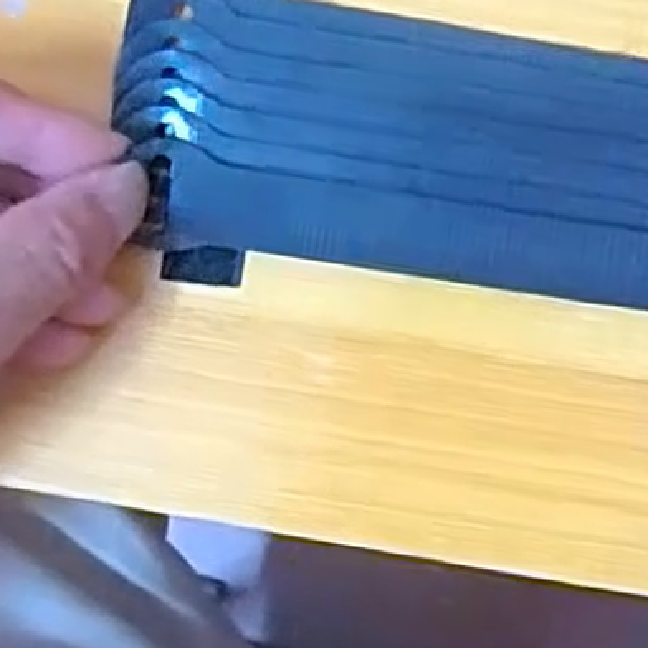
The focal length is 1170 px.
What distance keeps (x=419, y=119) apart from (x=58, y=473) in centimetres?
12.0

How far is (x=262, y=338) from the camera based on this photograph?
289mm

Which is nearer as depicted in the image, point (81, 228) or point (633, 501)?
point (81, 228)

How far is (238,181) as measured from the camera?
0.910ft

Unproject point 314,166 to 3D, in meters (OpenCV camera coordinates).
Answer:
(-0.002, -0.038, 0.278)

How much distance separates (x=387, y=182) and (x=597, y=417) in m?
0.077

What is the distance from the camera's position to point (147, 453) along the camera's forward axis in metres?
0.290

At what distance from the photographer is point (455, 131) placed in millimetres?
279

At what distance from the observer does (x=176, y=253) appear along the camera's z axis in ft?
0.926

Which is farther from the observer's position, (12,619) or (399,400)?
(12,619)

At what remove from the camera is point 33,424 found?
28.5 centimetres

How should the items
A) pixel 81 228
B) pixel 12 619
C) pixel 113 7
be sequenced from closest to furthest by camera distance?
pixel 81 228 < pixel 113 7 < pixel 12 619

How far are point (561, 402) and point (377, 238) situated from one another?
0.198 ft

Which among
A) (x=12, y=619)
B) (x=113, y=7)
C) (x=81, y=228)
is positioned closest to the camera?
(x=81, y=228)

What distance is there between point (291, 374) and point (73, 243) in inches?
2.61

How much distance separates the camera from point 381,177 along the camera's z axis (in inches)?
11.01

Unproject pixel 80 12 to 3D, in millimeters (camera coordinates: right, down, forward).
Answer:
(-58, -75, 281)

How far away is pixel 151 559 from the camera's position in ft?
1.307

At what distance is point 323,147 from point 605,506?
0.111m

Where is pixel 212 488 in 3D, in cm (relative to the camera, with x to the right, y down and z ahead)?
(-2.7, 4.0, 29.2)

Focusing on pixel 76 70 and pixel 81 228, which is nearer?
pixel 81 228

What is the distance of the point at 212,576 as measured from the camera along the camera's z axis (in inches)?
30.79

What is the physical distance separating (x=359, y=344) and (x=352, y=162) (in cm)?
4.5
